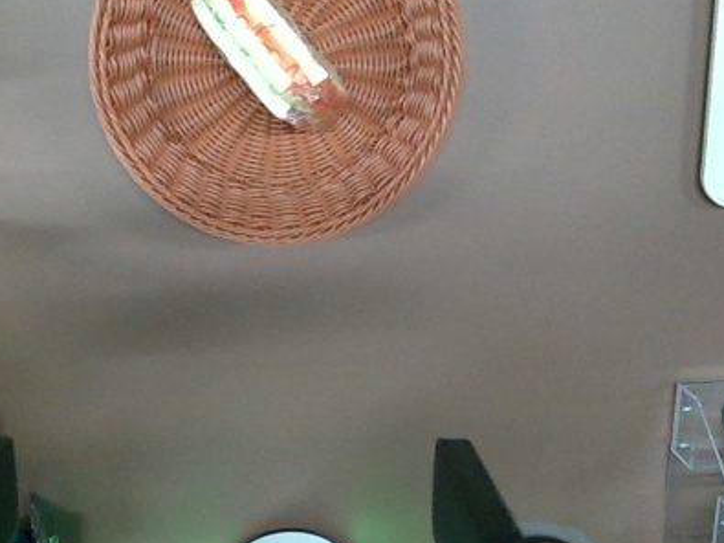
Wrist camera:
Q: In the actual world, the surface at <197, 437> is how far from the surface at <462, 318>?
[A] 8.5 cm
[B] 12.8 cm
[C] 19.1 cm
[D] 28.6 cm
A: D
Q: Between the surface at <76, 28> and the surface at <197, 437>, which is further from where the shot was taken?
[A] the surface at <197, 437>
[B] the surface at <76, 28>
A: A
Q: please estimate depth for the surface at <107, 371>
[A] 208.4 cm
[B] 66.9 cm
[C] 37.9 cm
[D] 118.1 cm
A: B
